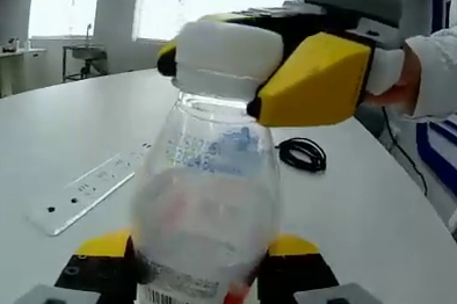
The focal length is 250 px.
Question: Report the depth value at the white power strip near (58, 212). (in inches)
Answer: 9.4

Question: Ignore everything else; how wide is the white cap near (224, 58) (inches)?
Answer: 0.8

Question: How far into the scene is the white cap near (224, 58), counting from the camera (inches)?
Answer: 2.5

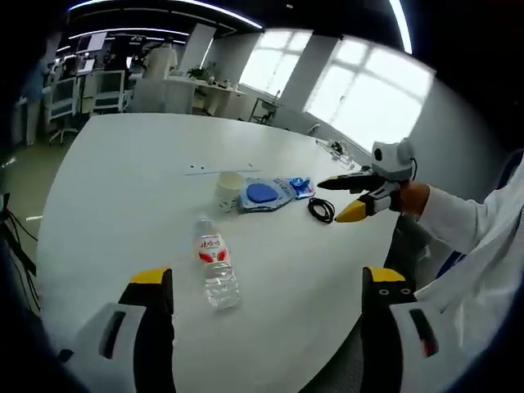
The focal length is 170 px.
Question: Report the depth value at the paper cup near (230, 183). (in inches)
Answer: 15.2

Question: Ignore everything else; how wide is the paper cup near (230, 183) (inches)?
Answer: 2.1

